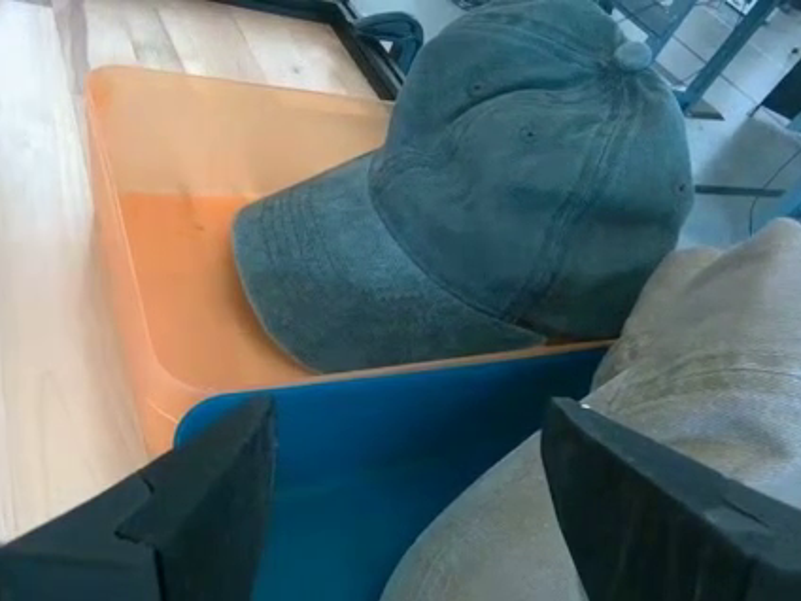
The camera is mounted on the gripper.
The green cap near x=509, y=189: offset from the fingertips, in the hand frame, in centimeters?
5.3 cm to the right, 2.5 cm up and 16.0 cm forward in the gripper frame.

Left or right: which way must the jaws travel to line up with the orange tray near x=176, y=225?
Should be left.

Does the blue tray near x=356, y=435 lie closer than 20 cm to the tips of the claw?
yes

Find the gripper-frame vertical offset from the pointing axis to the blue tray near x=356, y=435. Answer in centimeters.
The up/down move of the end effector in its own frame that lines it up with the blue tray near x=356, y=435 is 6.5 cm down.

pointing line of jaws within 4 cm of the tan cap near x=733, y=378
no

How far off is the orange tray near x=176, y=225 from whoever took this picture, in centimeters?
Somewhere near 32.9 cm.

